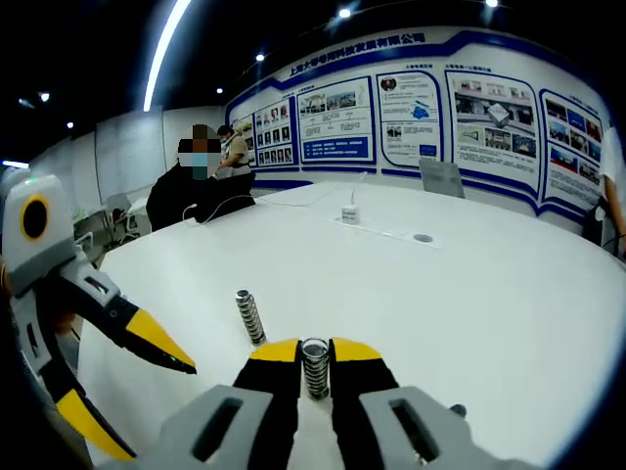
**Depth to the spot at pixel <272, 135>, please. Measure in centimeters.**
Approximately 308.9 centimeters.

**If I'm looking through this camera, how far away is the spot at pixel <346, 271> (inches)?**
It's 11.4 inches away.

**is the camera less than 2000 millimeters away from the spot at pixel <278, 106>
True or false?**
false

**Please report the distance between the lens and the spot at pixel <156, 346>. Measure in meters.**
About 0.076 meters.

